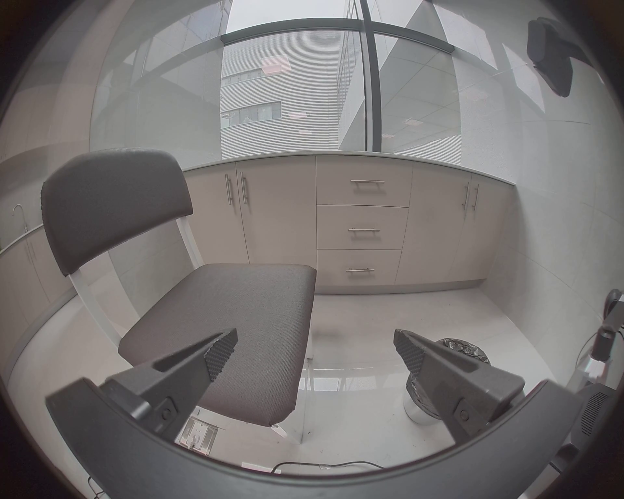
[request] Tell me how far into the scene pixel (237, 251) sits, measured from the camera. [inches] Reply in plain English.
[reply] The distance between the lens and pixel (237, 251) is 33.8 in.
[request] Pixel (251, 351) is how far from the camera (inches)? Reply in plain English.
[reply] The scene depth at pixel (251, 351) is 8.9 in.
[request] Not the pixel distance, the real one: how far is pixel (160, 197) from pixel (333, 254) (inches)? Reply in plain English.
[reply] Taking depth into account, pixel (160, 197) and pixel (333, 254) are 28.6 in apart.
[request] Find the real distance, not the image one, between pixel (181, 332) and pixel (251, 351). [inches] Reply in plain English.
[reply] Taking depth into account, pixel (181, 332) and pixel (251, 351) are 6.0 in apart.
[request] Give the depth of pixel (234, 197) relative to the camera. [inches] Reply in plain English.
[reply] The scene depth at pixel (234, 197) is 29.1 in.
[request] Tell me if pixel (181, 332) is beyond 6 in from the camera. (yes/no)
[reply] Yes
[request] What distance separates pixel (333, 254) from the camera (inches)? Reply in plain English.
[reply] From the viewpoint of this photo, pixel (333, 254) is 33.0 in away.
